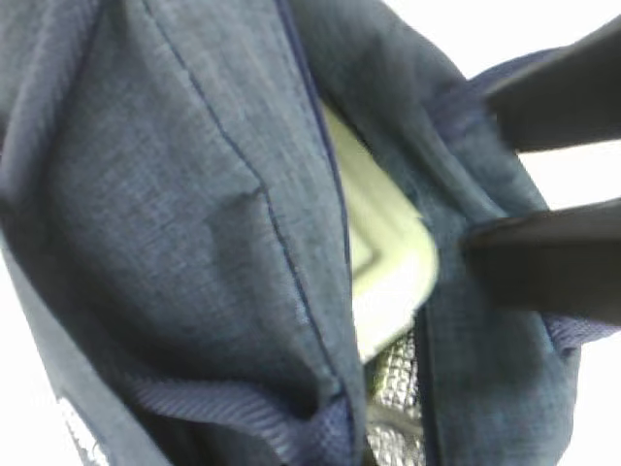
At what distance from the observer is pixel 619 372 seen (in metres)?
0.37

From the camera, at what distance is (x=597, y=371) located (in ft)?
1.19

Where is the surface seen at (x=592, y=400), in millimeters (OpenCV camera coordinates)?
(210, 136, 359)

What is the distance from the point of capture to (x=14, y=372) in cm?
24.1

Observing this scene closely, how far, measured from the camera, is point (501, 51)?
0.36 metres

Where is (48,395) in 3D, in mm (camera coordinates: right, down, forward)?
(-132, 90, 243)

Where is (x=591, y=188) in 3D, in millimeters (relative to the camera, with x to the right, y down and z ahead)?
(213, -22, 366)

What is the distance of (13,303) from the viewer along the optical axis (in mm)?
242

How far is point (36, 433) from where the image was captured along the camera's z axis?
24.0 centimetres

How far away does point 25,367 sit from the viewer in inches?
9.50

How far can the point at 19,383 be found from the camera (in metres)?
0.24

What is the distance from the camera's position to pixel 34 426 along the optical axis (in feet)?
0.79
